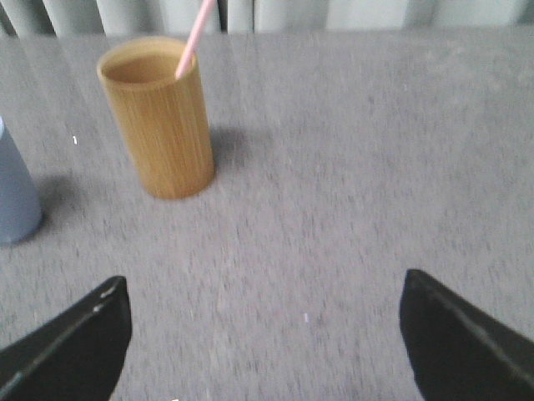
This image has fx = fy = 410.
Is the bamboo cup at column 158, row 109 positioned less than 50 cm from the arm's fingertips? True or false? Answer: True.
can u tell if the blue cup at column 21, row 213 is left or right of gripper Answer: Left.
How far does the camera sit from the blue cup at column 21, row 213? A rough figure will do. Answer: 37 cm.
